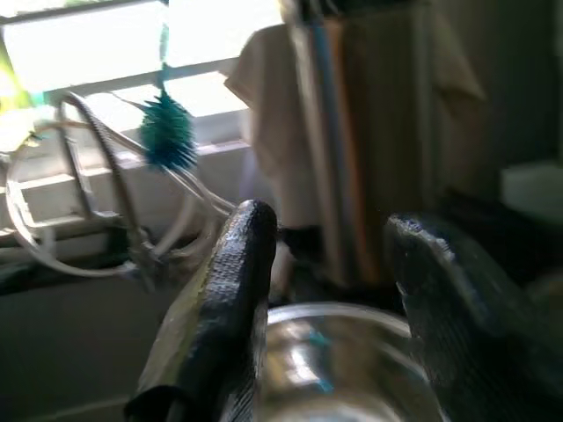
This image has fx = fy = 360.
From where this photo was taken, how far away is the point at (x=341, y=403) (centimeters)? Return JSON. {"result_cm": 19.4}
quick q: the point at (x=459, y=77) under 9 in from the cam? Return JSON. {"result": false}
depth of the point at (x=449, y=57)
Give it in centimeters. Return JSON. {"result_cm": 39.5}
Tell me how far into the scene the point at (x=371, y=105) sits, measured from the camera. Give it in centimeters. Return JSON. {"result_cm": 28.7}
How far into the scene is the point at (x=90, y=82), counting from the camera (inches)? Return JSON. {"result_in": 20.3}
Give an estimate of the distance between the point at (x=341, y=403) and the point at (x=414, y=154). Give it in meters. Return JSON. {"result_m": 0.205}
